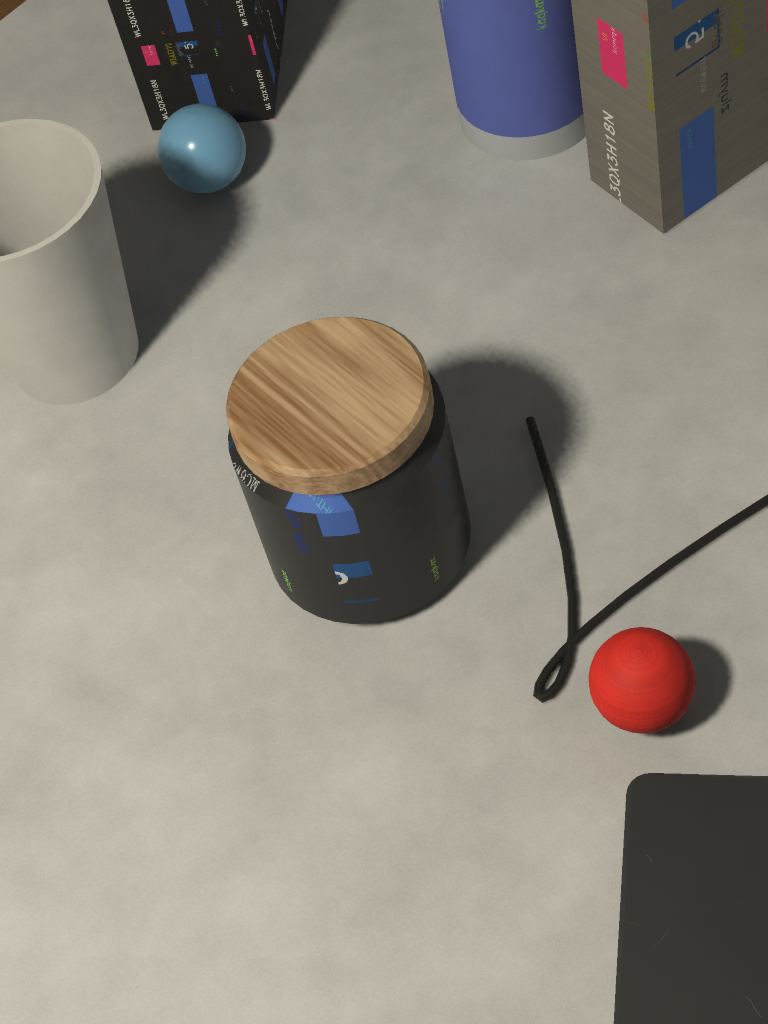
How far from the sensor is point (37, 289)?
817mm

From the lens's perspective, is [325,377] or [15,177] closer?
[325,377]

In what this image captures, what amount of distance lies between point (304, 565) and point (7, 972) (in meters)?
0.189

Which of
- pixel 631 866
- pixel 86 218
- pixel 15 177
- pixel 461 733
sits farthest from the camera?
pixel 15 177

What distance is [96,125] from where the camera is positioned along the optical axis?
39.44 inches

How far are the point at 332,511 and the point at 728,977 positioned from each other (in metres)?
0.218

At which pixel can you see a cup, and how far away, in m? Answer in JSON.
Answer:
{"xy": [63, 275], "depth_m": 0.818}

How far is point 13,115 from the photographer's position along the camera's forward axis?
1.017m

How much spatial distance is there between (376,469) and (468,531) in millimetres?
92

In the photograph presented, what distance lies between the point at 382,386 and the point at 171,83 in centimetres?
30.5

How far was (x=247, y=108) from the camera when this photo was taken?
976 mm

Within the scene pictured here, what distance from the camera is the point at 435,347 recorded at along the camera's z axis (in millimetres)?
874

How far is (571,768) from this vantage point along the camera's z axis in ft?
2.418

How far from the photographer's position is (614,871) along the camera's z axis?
709mm

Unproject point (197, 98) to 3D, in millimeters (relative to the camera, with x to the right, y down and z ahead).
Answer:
(-93, -206, 972)

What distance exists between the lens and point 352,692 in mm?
773

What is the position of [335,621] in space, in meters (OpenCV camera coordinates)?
(-0.020, 0.044, 0.787)

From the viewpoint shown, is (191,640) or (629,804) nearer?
(629,804)
